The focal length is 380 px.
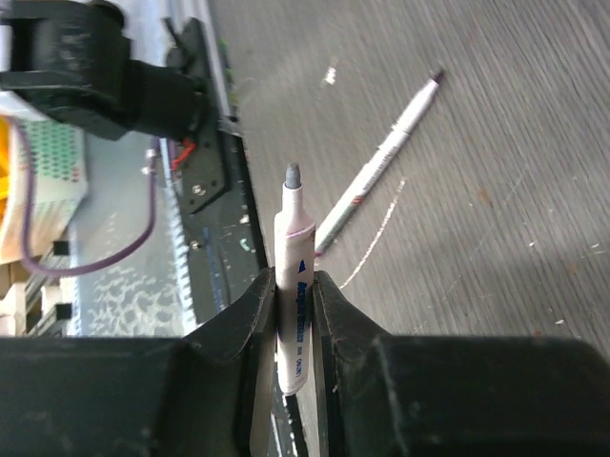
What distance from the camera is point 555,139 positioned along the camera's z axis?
161 mm

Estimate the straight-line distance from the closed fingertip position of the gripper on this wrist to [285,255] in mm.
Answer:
41

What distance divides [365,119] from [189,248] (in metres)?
0.221

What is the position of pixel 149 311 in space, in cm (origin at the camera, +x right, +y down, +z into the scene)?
(-17.3, 9.1, 42.8)

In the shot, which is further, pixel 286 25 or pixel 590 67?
pixel 286 25

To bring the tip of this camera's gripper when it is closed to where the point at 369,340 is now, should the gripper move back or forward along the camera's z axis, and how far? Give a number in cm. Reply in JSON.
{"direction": "back", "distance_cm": 7.1}

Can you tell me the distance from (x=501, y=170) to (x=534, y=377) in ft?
0.550

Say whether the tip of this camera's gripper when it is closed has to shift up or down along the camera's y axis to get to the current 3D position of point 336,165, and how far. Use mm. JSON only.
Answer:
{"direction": "up", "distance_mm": 62}

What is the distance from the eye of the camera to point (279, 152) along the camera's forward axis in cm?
28.8

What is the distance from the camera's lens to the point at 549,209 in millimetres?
161

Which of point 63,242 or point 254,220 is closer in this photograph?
point 254,220

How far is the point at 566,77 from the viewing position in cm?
15.9

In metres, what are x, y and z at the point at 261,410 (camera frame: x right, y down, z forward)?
(-0.008, 0.038, 0.080)

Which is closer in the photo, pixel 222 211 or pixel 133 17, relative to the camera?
pixel 222 211

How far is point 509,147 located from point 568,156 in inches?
0.95

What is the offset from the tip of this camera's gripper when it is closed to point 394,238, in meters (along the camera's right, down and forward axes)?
(0.056, -0.015, 0.065)

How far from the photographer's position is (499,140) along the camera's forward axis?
177mm

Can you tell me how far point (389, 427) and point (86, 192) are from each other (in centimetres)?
68.0

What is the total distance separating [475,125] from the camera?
0.609 ft

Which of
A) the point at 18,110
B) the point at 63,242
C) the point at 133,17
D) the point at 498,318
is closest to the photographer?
the point at 498,318

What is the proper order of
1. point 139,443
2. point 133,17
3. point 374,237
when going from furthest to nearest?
point 133,17, point 374,237, point 139,443

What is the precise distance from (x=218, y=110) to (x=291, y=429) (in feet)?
0.894

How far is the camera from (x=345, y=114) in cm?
24.5

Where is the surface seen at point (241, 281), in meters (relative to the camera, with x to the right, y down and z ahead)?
(-0.048, 0.040, 0.311)

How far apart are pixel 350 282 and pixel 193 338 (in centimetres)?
16.5

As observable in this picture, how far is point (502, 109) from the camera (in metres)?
0.176

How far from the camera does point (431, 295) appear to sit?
197mm
